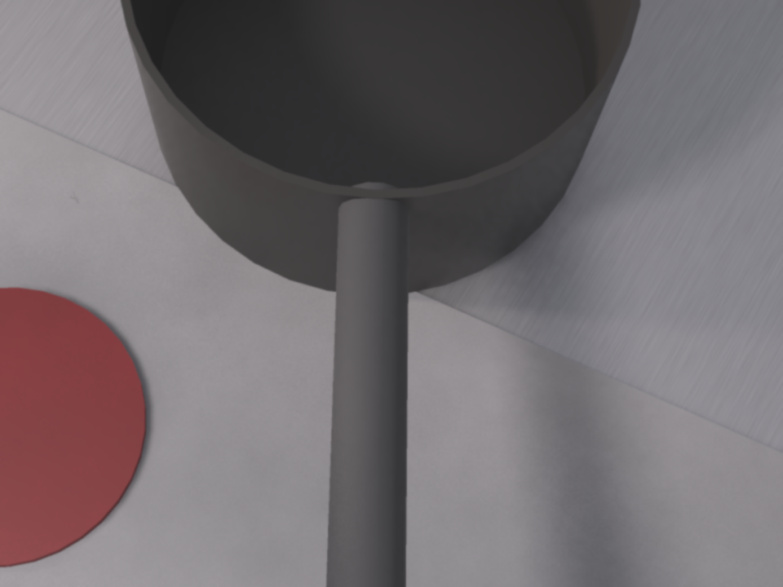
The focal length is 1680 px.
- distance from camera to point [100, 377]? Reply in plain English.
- In this image, the depth of point [100, 377] is roughly 0.587 metres.
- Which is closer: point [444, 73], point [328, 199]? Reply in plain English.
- Point [444, 73] and point [328, 199] differ in depth, and the closer of them is point [328, 199].
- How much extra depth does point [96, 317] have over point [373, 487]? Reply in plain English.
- Point [96, 317] sits deeper in the scene than point [373, 487], by 0.128 metres.
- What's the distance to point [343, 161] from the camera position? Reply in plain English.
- Along the camera's viewing axis, point [343, 161] is 0.618 metres out.
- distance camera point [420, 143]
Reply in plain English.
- In this image, the depth of point [420, 143] is roughly 0.622 metres.
